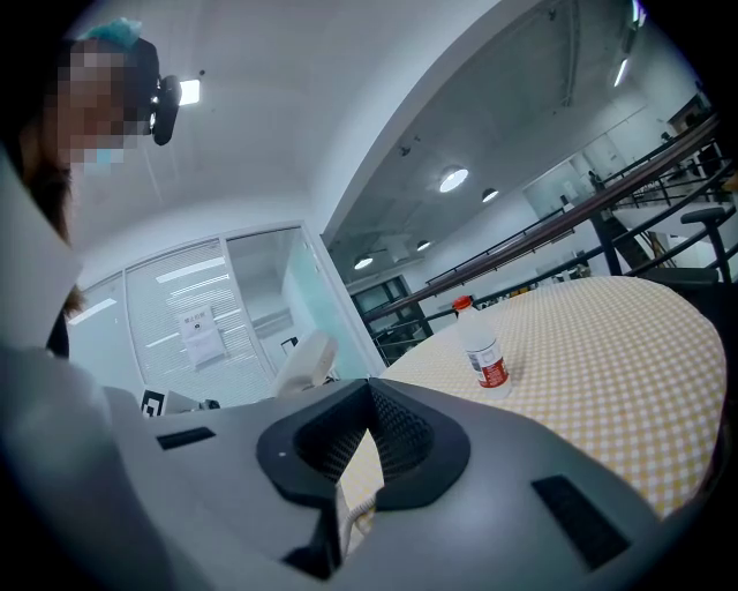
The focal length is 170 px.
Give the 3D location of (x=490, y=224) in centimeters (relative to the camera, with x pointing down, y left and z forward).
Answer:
(-224.9, -402.1, 472.5)

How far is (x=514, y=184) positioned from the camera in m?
3.593

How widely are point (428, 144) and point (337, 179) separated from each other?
7.769ft

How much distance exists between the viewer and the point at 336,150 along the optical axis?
4.773ft

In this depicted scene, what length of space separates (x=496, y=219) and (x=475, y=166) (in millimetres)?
1967

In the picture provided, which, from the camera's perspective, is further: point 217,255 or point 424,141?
point 424,141

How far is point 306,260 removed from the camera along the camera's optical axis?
6.922ft

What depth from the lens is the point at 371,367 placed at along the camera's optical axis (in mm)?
1804

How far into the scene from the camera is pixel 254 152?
169.6 centimetres

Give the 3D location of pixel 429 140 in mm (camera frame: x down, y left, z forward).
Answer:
(-2796, -1141, 2449)

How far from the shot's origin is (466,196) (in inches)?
175.35

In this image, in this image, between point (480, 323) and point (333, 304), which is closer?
point (480, 323)

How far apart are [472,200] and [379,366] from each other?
5574 mm

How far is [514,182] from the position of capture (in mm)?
3565

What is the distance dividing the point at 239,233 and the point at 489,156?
5.475 m

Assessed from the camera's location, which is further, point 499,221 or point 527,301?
point 499,221

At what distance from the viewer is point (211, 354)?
1.122 meters

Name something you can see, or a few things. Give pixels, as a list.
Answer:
- thin white cord (349,523)
